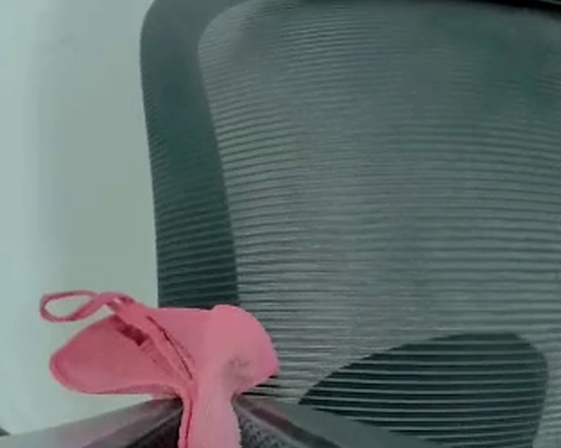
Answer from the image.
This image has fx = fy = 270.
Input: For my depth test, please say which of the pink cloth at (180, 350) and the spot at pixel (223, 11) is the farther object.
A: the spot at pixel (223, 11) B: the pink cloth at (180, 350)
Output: A: the spot at pixel (223, 11)
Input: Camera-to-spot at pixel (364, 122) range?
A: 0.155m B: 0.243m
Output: A: 0.155m
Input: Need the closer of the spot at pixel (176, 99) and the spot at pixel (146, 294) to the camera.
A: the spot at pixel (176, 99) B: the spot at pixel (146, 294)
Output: A: the spot at pixel (176, 99)
